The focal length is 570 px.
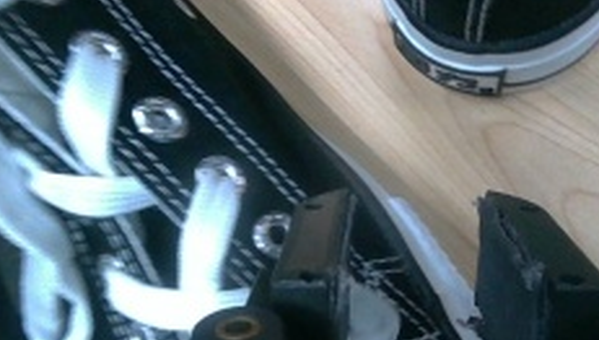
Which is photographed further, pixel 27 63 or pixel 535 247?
pixel 27 63

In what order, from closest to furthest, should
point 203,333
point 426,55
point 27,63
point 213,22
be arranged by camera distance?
point 203,333 → point 27,63 → point 426,55 → point 213,22

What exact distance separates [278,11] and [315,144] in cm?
7.1

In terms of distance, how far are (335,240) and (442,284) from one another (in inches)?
1.68

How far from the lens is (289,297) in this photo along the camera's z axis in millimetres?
74

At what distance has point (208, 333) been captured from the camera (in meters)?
0.070

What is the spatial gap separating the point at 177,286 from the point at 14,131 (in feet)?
0.138

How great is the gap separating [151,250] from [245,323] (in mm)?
55

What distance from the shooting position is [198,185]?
11.4 centimetres

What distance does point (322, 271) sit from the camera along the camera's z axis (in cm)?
7.5

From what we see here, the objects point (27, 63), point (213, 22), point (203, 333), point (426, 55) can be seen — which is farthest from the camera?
point (213, 22)

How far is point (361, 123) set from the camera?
0.169m

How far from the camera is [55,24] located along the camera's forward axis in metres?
0.110

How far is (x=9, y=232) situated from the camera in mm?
114

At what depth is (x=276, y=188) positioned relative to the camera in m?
0.120

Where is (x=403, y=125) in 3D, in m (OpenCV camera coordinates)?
(0.031, -0.013, 0.166)

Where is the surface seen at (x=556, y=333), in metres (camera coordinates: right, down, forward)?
(0.034, 0.022, 0.070)

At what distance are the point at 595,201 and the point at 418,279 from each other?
0.066 metres

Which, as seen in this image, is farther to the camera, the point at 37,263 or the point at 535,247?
the point at 37,263

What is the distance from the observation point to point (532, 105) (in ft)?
0.522

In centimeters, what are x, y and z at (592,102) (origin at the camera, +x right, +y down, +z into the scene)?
(8.4, -2.0, 15.5)

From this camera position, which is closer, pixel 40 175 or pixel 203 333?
pixel 203 333

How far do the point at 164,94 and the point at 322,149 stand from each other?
0.116 feet
